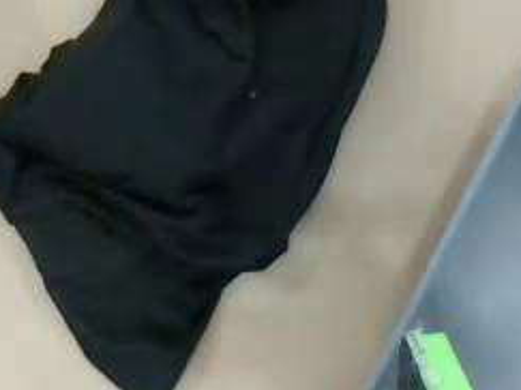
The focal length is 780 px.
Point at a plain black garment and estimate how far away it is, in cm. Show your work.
Position in the image: (157, 163)
Opposite edges: (90, 23), (315, 191)
Size in pixels = √((315 - 90)² + (191 - 23)²) = 281 px
True size ≈ 19.0 cm
Depth = focal length · true size / size in pixels = 780 · 19.0 / 281 = 52.7 cm
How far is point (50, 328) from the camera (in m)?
0.53
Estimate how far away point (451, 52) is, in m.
0.52
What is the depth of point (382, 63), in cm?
52.3
